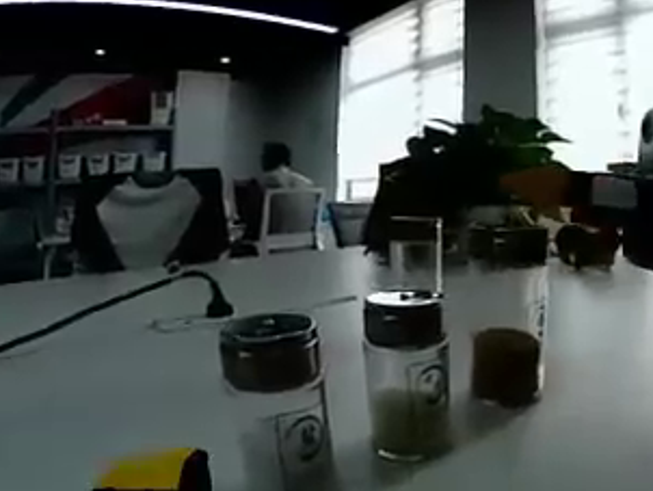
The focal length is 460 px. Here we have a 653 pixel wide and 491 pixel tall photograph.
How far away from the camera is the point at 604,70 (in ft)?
6.871

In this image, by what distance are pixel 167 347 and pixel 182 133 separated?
4873 millimetres

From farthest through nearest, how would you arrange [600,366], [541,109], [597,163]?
[541,109], [597,163], [600,366]

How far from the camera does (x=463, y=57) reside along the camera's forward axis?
9.770 feet

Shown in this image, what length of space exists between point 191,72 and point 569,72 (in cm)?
417.8

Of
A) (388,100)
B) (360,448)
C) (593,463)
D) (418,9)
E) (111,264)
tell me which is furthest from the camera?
(388,100)

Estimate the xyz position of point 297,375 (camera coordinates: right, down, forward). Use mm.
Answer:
(-14, 52, 181)

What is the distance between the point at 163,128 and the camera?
469.3 centimetres

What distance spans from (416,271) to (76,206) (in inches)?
42.33

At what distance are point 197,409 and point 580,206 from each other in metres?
0.308

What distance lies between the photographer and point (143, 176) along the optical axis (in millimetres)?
1236

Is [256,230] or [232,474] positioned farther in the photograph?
[256,230]

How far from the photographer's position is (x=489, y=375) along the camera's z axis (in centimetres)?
28.1

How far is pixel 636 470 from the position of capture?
0.171 m

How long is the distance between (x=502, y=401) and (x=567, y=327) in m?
0.216

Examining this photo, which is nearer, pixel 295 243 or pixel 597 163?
pixel 597 163

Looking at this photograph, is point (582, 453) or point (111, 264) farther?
point (111, 264)

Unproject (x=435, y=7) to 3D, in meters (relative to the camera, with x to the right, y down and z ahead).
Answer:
(0.766, -1.928, 3.253)

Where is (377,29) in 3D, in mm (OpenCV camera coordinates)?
(370, -2014, 3921)

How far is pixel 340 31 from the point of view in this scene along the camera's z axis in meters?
4.175

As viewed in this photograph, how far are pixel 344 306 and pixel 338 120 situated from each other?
4.006 metres

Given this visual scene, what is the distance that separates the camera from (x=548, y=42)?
240.5 centimetres

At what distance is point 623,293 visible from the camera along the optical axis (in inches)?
22.95
